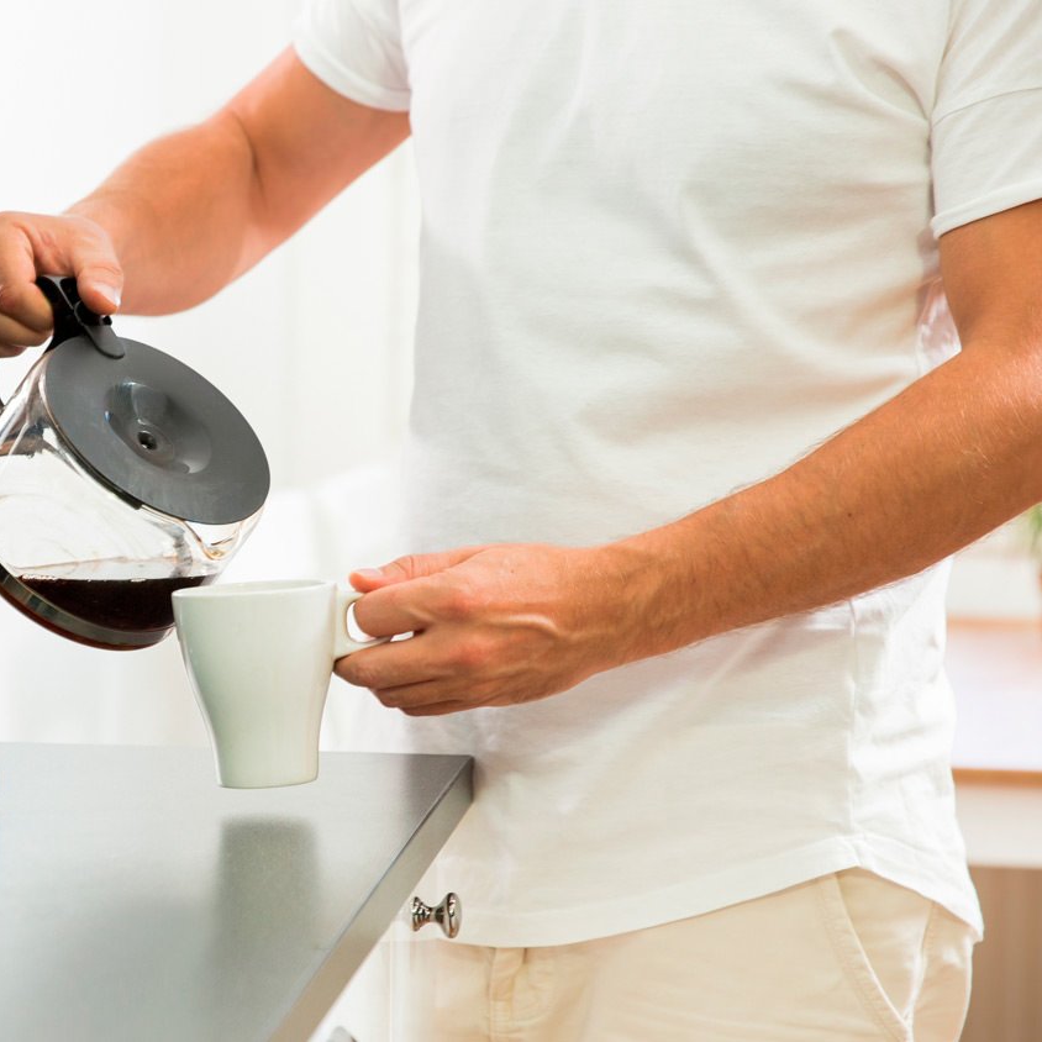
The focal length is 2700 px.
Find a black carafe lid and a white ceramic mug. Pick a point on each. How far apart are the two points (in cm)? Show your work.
Black carafe lid: pixel (148, 421), depth ≈ 137.2 cm
White ceramic mug: pixel (264, 672), depth ≈ 133.8 cm
Gap across the image ≈ 13.8 cm
Depth gap = 137.2 - 133.8 = 3.4 cm
Total distance = √(gap across the image² + depth gap²) = √(13.8² + 3.4²) = 14.2 cm
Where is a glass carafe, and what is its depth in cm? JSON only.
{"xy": [105, 482], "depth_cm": 131.0}
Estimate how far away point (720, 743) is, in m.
1.528
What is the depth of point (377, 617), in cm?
137.4
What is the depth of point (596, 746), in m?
1.549
